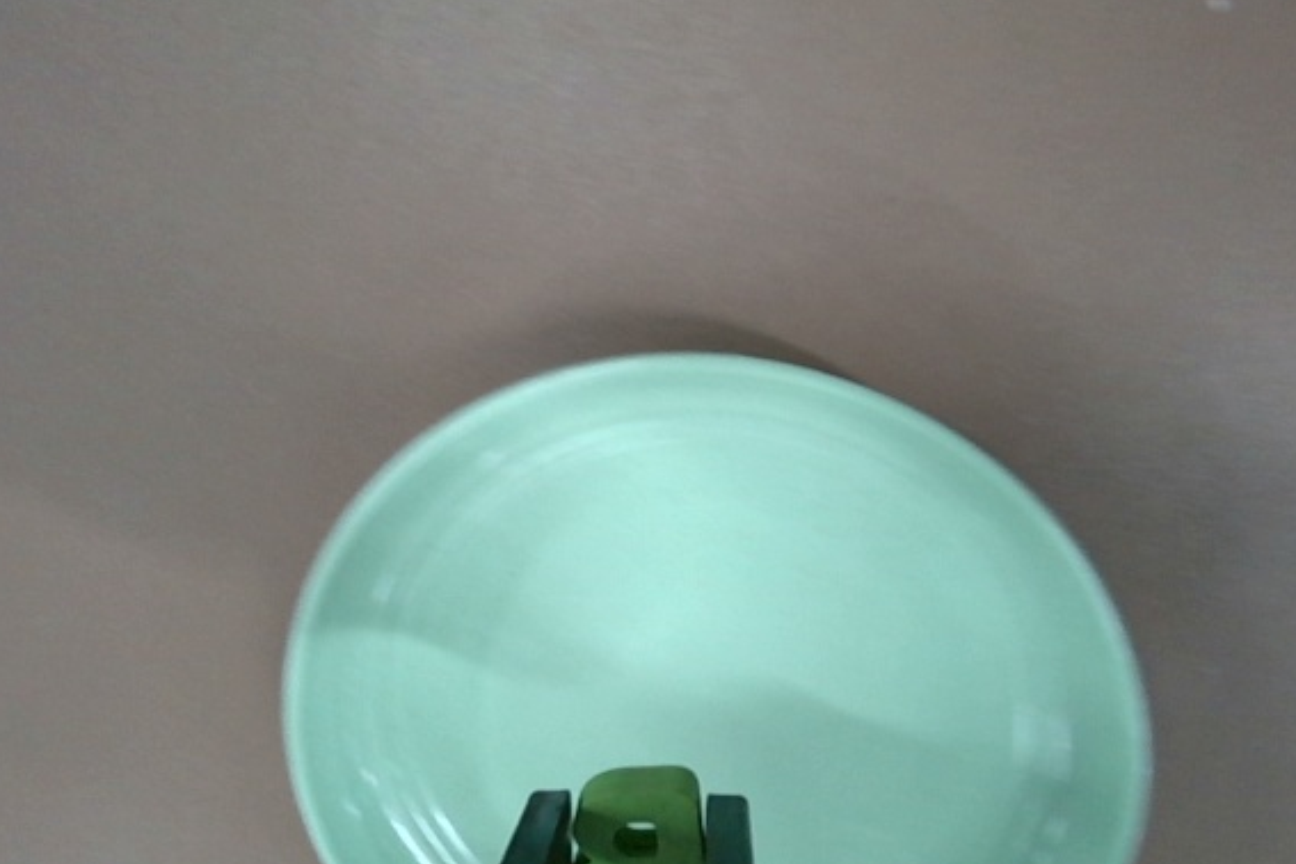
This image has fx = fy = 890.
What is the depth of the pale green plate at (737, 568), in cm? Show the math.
True size ≈ 18.5 cm
Edges: (297, 623), (1140, 688)
Size in pixels = √((1140 - 297)² + (688 - 623)²) = 846 px
Depth = focal length × true size / size in pixels = 890 × 18.5 / 846 = 19.5 cm
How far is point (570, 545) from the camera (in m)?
0.215
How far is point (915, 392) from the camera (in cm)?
19.9
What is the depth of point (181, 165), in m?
0.200
